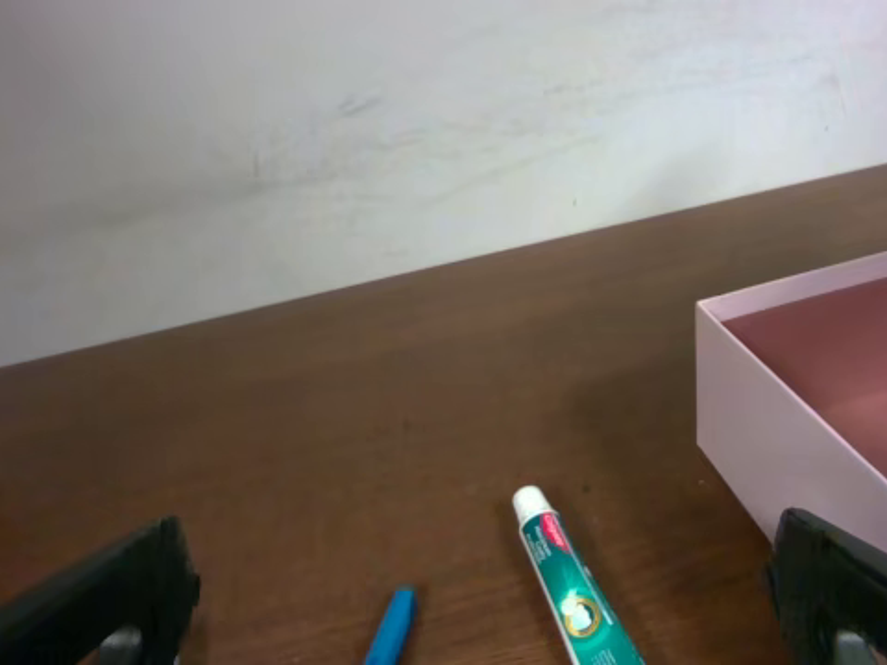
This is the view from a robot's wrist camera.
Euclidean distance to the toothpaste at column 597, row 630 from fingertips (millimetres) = 168
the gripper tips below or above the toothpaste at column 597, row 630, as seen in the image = above
